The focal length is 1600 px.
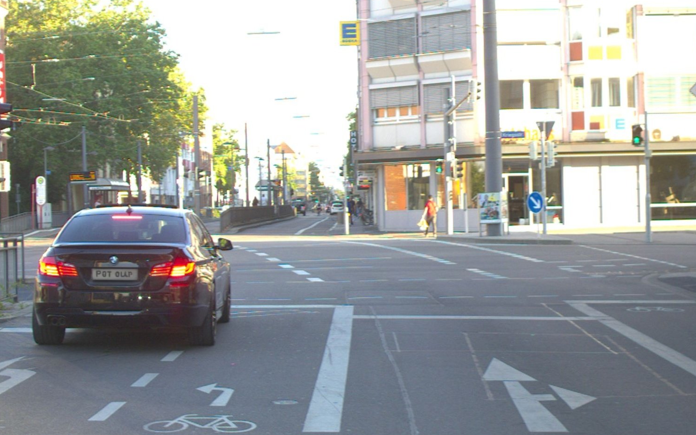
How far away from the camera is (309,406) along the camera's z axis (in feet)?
40.6

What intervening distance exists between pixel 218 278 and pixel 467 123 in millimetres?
51403

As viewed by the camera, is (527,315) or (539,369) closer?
(539,369)

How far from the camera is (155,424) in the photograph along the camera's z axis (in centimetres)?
1132

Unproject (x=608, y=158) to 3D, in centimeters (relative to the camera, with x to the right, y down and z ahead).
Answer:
(1145, -257, 7034)

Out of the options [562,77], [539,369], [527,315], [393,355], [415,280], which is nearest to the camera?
[539,369]

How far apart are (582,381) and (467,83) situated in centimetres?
5335

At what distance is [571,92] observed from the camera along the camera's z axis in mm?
70166

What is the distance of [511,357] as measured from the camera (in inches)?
632

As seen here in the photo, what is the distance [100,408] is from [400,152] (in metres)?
61.1

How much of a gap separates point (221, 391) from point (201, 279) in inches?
112

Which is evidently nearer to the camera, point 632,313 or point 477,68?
point 632,313

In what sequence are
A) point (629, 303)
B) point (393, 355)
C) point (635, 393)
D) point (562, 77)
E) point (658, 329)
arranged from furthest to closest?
point (562, 77)
point (629, 303)
point (658, 329)
point (393, 355)
point (635, 393)

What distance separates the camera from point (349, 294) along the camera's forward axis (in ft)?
84.0

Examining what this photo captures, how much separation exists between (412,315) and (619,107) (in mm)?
50522

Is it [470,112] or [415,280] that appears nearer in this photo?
[415,280]

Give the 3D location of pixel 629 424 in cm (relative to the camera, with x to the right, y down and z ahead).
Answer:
(202, 148, 1145)

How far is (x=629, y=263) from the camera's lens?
34.8 m

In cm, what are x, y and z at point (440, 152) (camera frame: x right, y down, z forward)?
(409, -285, 7083)

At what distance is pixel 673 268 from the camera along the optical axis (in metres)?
32.9

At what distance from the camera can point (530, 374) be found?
14.6 m

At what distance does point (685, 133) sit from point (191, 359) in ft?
189

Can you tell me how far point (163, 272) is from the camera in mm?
15837
